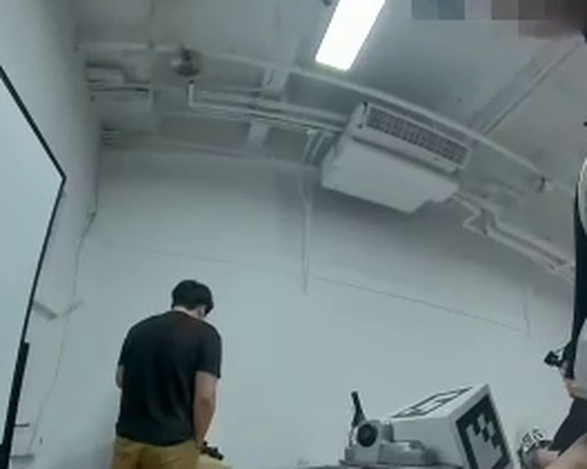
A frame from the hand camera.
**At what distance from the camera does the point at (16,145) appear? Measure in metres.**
0.68

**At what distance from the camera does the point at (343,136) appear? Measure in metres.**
2.73

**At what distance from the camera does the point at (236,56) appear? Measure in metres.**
2.09

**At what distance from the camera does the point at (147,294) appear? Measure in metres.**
2.28

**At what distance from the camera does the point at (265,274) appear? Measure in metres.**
2.68

